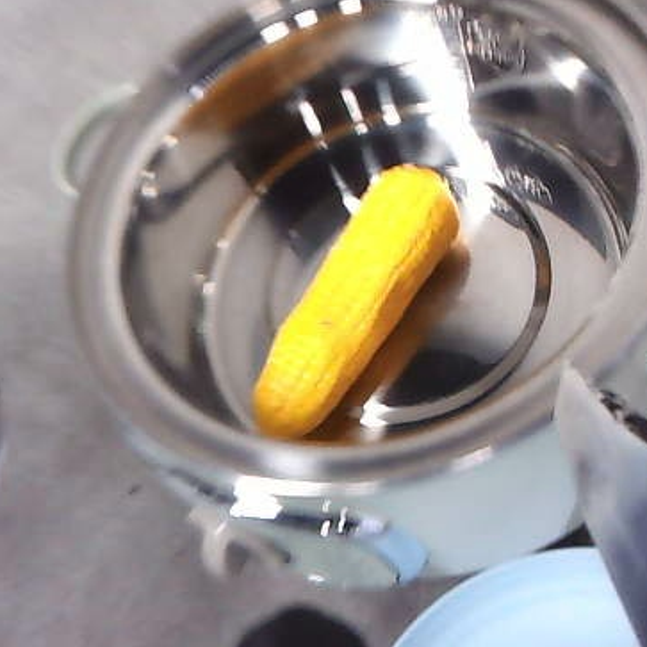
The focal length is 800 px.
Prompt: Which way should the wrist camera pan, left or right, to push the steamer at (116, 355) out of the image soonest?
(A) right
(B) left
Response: A

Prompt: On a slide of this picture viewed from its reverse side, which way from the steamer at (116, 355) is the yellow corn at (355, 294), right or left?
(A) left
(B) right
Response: A

